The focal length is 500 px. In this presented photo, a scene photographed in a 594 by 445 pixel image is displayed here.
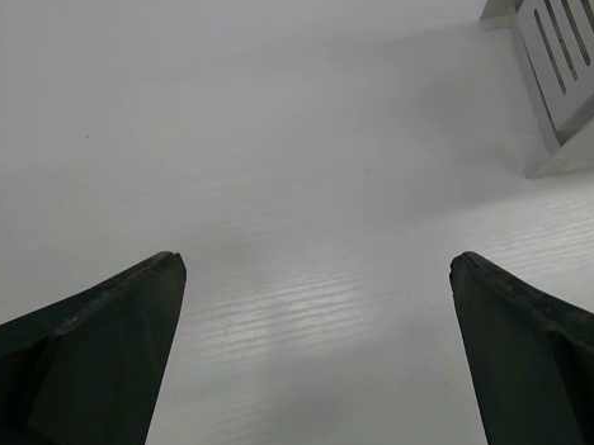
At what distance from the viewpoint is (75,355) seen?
94 mm

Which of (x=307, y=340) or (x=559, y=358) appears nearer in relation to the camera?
(x=559, y=358)

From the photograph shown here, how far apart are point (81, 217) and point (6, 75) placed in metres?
0.109

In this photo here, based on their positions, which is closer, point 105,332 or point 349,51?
point 105,332

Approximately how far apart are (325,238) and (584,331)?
0.199 meters

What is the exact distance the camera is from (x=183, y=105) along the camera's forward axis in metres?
0.303

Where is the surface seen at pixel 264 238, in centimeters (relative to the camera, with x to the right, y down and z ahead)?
(-1.8, 0.9, 27.9)

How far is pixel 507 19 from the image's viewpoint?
289 millimetres

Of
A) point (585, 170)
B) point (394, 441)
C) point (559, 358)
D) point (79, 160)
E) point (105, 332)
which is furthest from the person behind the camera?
point (79, 160)

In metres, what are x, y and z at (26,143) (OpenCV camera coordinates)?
(-0.161, -0.047, 0.305)

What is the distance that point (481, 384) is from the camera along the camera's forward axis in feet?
0.401

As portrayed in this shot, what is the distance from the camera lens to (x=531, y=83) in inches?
11.03

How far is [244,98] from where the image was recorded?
0.301 metres

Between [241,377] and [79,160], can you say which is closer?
[241,377]

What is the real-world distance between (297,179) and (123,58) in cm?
13.6

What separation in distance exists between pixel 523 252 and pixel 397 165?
0.085 metres

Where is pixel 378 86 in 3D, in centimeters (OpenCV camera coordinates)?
(5.0, -8.2, 29.5)

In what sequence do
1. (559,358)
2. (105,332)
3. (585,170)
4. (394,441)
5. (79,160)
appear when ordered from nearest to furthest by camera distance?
(559,358), (105,332), (394,441), (585,170), (79,160)

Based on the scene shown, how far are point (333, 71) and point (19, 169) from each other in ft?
0.638

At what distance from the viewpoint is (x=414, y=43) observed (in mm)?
300

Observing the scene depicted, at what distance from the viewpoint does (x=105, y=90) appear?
30.9 centimetres

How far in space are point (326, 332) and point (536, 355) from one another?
0.183 meters

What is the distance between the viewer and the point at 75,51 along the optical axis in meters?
0.318
